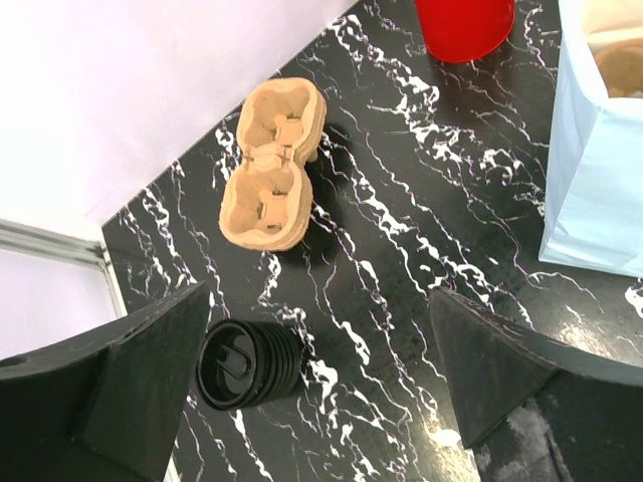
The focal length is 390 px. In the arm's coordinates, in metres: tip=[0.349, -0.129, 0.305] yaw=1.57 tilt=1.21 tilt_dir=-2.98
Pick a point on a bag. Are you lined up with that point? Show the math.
Bag: pixel (595, 168)
Spot straight below the gripper: (432, 342)
Offset right in the picture ~ 0.115 m
Offset up in the picture ~ 0.068 m
Picture right, in the arm's axes = (cos(yaw), sin(yaw)) = (cos(1.57), sin(1.57)) = (0.001, 1.000)
Picture up, in the arm's axes = (-sin(yaw), cos(yaw)) = (-1.000, 0.001)
Move = offset right * picture right + offset up * picture up = 0.115 * (0.001, 1.000) + 0.068 * (-1.000, 0.001) = (-0.068, 0.115) m
New position = tip + move = (0.349, -0.129) + (-0.068, 0.115) = (0.281, -0.014) m
Length of the move = sqrt((-0.068)**2 + 0.115**2) = 0.134 m
Lined up (within 0.02 m)? 0.134 >= 0.02, so no
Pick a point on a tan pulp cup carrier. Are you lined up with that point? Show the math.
Tan pulp cup carrier: pixel (264, 216)
Spot straight below the gripper: (432, 342)
Offset right in the picture ~ -0.190 m
Offset up in the picture ~ 0.156 m
Picture right, in the arm's axes = (cos(yaw), sin(yaw)) = (cos(1.57), sin(1.57)) = (0.001, 1.000)
Picture up, in the arm's axes = (-sin(yaw), cos(yaw)) = (-1.000, 0.001)
Move = offset right * picture right + offset up * picture up = -0.190 * (0.001, 1.000) + 0.156 * (-1.000, 0.001) = (-0.156, -0.190) m
New position = tip + move = (0.349, -0.129) + (-0.156, -0.190) = (0.193, -0.319) m
Length of the move = sqrt((-0.156)**2 + (-0.190)**2) = 0.246 m
Lined up (within 0.02 m)? 0.246 >= 0.02, so no
